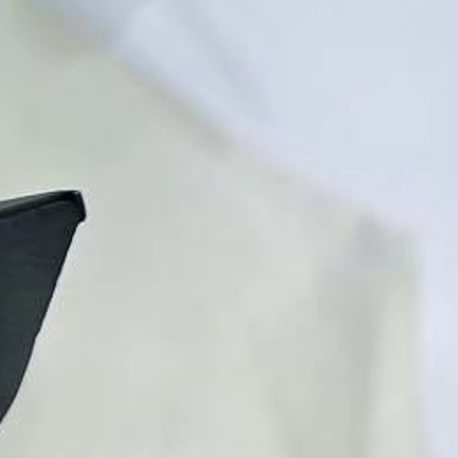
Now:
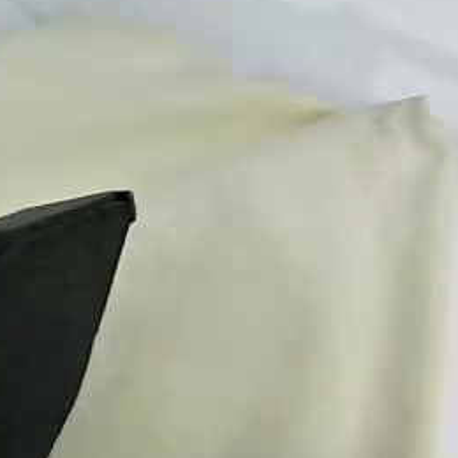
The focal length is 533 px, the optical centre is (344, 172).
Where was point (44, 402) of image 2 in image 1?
on the gripper
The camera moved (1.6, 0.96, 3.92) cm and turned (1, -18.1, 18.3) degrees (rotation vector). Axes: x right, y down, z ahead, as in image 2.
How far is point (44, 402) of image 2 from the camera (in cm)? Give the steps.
In image 1: it moves with the camera, so can't triangulate
Estimated depth ≈ 7.3 cm
